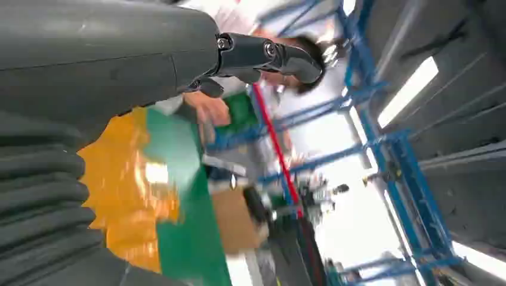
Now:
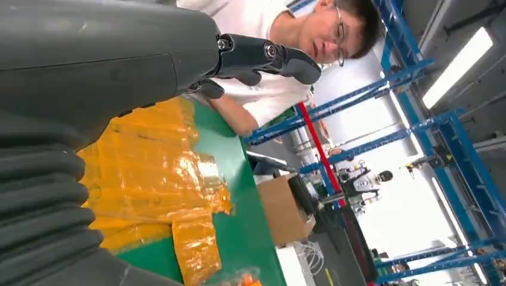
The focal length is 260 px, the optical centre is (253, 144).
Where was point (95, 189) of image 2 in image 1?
hidden
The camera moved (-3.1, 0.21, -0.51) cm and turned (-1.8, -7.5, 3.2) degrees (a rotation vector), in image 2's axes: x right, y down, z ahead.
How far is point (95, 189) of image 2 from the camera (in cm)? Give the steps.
Same point in image 1: hidden, so can't triangulate
Depth ≈ 35.4 cm
